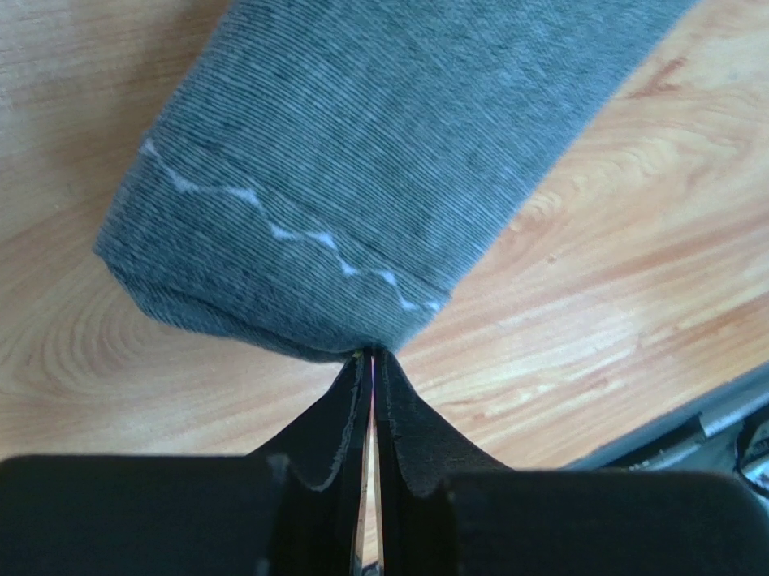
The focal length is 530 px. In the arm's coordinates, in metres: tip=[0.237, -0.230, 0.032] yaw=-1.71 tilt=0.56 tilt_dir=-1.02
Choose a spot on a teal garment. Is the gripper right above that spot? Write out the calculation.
Teal garment: pixel (369, 122)
Spot straight below the gripper: (340, 321)
Error right in the picture ~ -0.001 m
Error up in the picture ~ 0.067 m
Picture right, in the arm's axes = (cos(yaw), sin(yaw)) = (cos(-1.71), sin(-1.71)) = (-0.139, -0.990)
Picture up, in the arm's axes = (-sin(yaw), cos(yaw)) = (0.990, -0.139)
Move = error right * picture right + error up * picture up = -0.001 * (-0.139, -0.990) + 0.067 * (0.990, -0.139) = (0.066, -0.008) m
Goal = tip + move = (0.237, -0.230) + (0.066, -0.008) = (0.303, -0.238) m
Length of the move = sqrt(0.066**2 + (-0.008)**2) = 0.066 m
Lined up (within 0.02 m)? 0.066 >= 0.02, so no
